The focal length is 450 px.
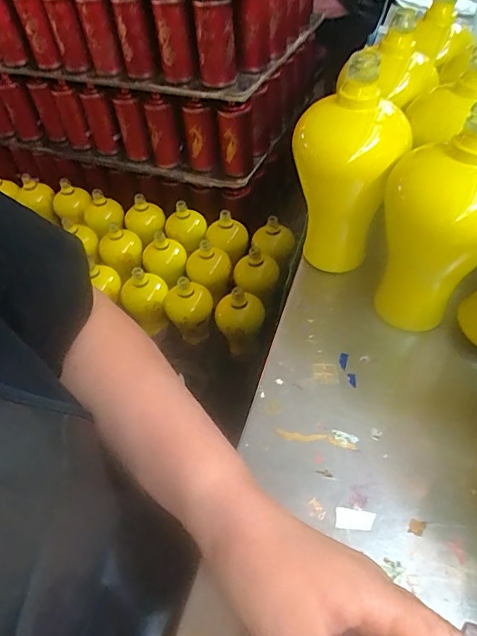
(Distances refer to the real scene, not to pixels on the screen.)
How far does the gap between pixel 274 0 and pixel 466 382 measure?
3.302 feet

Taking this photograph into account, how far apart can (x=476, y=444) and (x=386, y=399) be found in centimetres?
7.9

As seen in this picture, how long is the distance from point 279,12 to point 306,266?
85.6cm

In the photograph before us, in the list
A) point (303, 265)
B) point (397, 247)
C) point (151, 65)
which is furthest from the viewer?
point (151, 65)

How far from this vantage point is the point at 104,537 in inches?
10.07

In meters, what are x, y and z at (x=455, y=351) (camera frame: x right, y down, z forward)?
(0.217, 0.034, 0.453)

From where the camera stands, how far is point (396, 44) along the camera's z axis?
0.47 m

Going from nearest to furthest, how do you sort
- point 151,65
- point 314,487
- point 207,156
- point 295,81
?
point 314,487 → point 151,65 → point 207,156 → point 295,81

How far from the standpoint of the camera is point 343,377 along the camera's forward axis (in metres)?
0.43

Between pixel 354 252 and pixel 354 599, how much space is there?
0.36m

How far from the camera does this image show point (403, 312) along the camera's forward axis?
46.2cm

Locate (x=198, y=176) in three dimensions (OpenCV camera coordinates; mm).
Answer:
(-112, -395, 1258)

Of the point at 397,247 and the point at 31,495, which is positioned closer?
the point at 31,495

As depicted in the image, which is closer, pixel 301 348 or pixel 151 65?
pixel 301 348

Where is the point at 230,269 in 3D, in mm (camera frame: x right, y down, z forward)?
(-21, -124, 1146)

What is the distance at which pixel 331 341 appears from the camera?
0.46m

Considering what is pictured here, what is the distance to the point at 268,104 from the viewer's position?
4.010ft

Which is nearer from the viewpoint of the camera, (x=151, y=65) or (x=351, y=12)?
(x=151, y=65)

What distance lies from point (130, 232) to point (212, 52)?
0.47 meters

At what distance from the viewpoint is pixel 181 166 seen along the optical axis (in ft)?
4.14

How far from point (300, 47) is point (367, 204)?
105.3cm

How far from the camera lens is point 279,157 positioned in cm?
142.8

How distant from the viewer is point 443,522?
34.2cm
